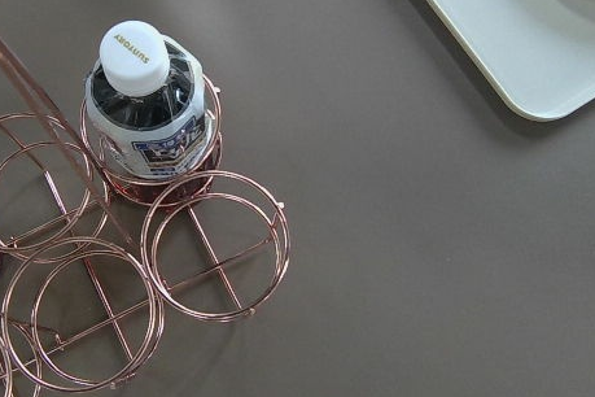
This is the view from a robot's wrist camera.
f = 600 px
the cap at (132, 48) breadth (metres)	0.030
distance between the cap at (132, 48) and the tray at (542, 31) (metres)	0.398
